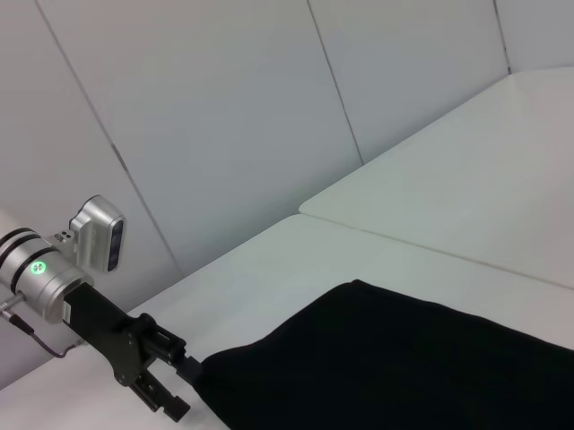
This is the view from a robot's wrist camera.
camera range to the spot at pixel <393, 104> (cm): 100
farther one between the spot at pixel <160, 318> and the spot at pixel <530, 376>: spot at pixel <160, 318>
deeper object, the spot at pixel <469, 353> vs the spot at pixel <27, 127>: spot at pixel <27, 127>
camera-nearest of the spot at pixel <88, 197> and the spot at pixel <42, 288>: spot at pixel <42, 288>
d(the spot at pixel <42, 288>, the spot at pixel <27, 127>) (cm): 30
